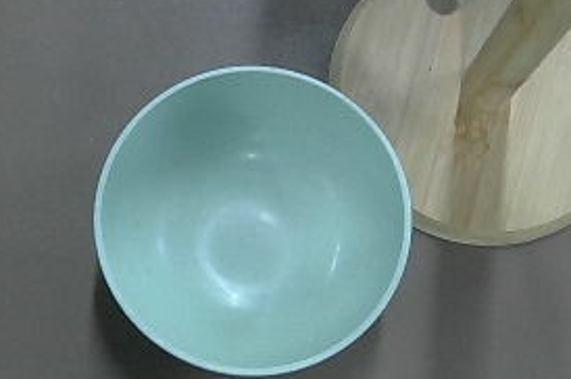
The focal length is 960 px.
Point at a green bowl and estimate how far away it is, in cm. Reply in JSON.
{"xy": [253, 209], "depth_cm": 45.6}
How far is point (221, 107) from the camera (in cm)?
43.6
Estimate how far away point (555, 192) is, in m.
0.457
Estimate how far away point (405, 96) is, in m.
0.467
